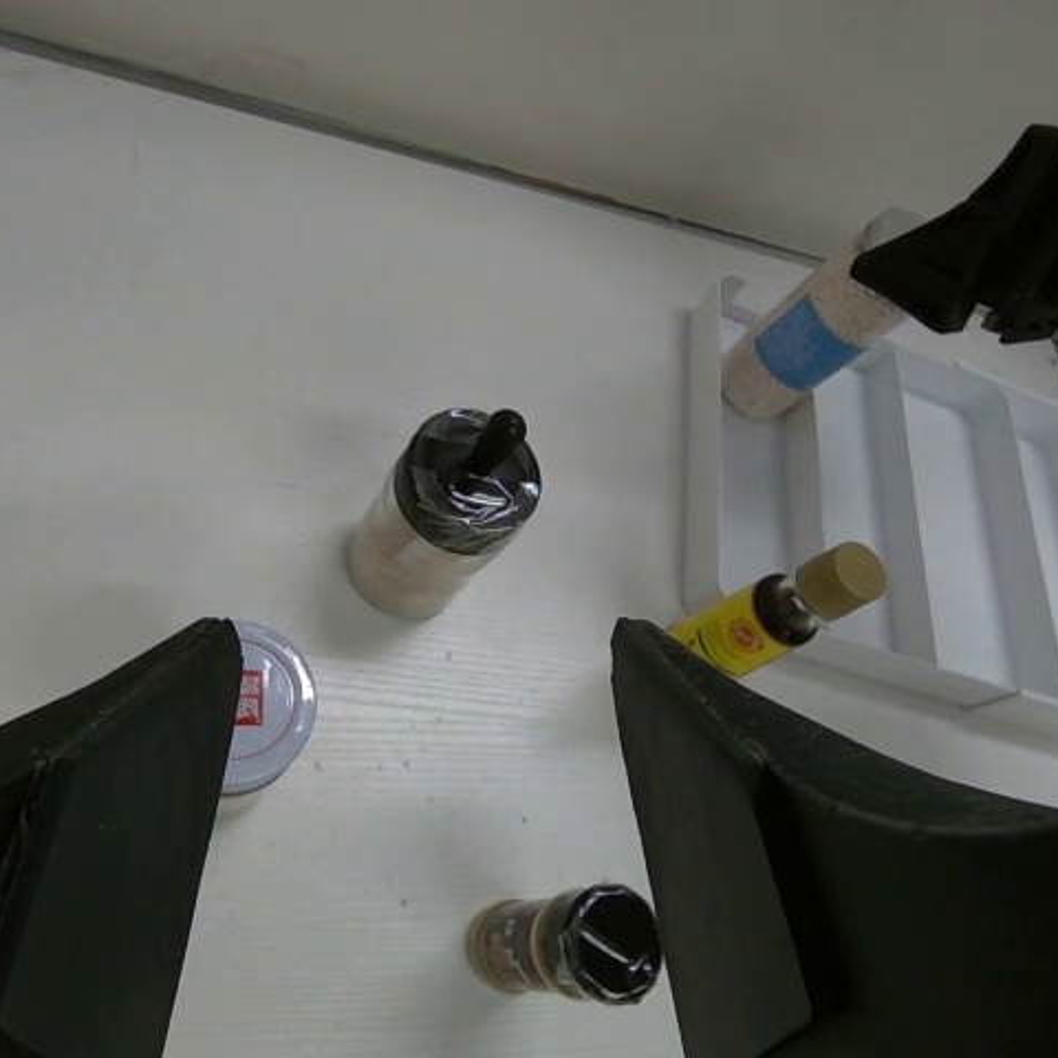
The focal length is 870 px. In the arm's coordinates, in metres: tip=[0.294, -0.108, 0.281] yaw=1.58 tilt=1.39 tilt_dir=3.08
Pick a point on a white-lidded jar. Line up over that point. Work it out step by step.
White-lidded jar: pixel (272, 728)
Going straight down, the gripper lands at: (233, 858)
Offset right in the picture ≈ -0.001 m
Offset up in the picture ≈ 0.032 m
Picture right, in the arm's axes = (cos(yaw), sin(yaw)) = (cos(1.58), sin(1.58)) = (-0.009, 1.000)
Picture up, in the arm's axes = (-sin(yaw), cos(yaw)) = (-1.000, -0.009)
Move = offset right × picture right + offset up × picture up = -0.001 × (-0.009, 1.000) + 0.032 × (-1.000, -0.009) = (-0.032, -0.001) m
Target = tip + move = (0.294, -0.108) + (-0.032, -0.001) = (0.262, -0.109) m
Distance to move = √((-0.032)² + (-0.001)²) = 0.032 m
Already lined up (within 0.02 m)? 0.032 ≥ 0.02, so no
